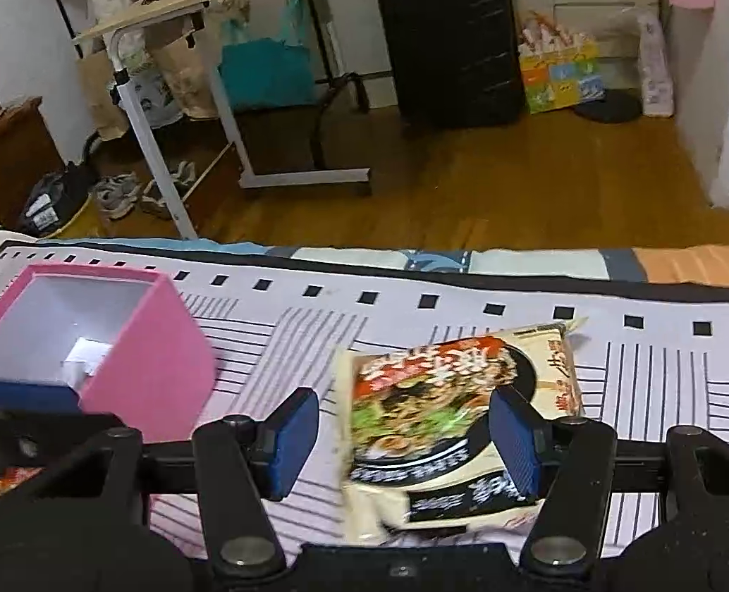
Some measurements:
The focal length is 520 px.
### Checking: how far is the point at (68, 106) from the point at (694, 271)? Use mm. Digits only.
1951

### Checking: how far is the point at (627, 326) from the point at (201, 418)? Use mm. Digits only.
329

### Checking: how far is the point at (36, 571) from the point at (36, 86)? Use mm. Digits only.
1956

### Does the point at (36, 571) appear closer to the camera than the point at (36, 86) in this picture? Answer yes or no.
yes

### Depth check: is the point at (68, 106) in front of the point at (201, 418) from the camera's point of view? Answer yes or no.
no

